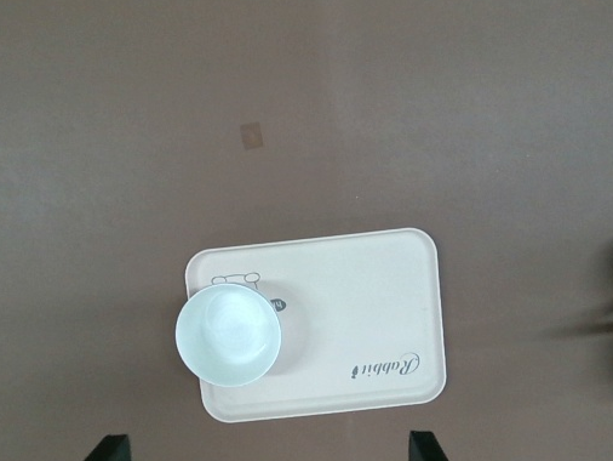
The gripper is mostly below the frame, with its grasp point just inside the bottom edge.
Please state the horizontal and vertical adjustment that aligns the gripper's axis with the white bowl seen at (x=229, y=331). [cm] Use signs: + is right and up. (-8, -6)
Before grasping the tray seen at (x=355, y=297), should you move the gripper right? Yes
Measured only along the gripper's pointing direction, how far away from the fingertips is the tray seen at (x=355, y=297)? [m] 0.41
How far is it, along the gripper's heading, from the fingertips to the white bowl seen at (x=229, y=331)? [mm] 402
